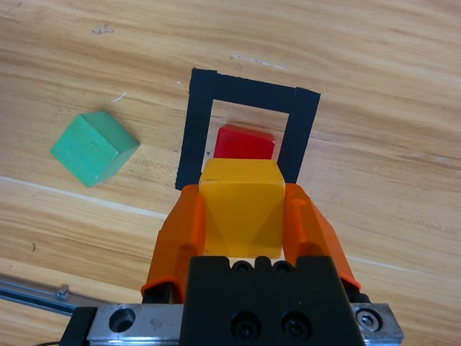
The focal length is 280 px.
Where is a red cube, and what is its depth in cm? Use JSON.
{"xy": [245, 143], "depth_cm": 19.3}
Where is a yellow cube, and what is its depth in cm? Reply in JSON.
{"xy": [240, 207], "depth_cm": 13.4}
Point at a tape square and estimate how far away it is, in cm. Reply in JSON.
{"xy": [194, 130], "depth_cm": 23.7}
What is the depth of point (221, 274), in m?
0.077
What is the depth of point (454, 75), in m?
0.205
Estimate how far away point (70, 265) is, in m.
0.289
